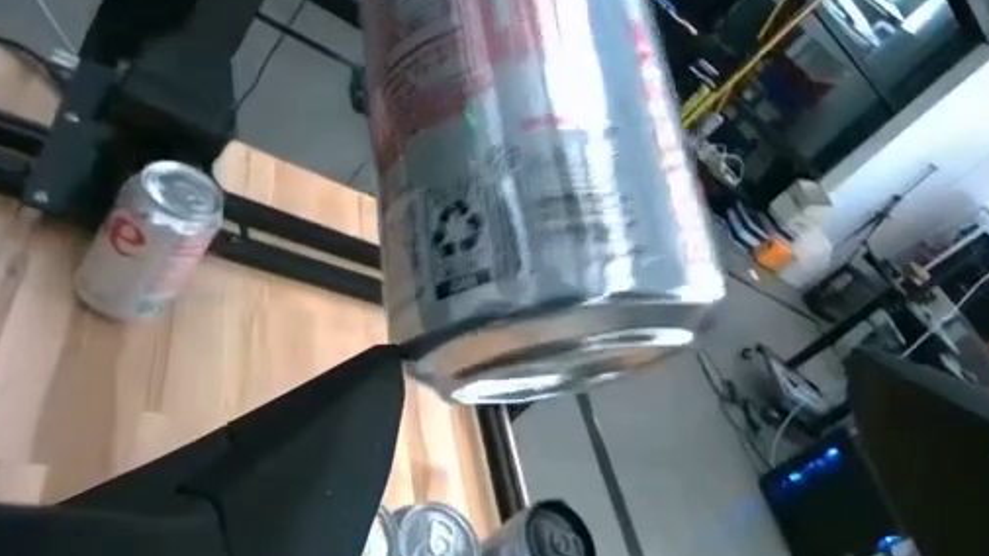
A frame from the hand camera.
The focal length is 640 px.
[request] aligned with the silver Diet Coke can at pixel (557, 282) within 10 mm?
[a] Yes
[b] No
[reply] [b]
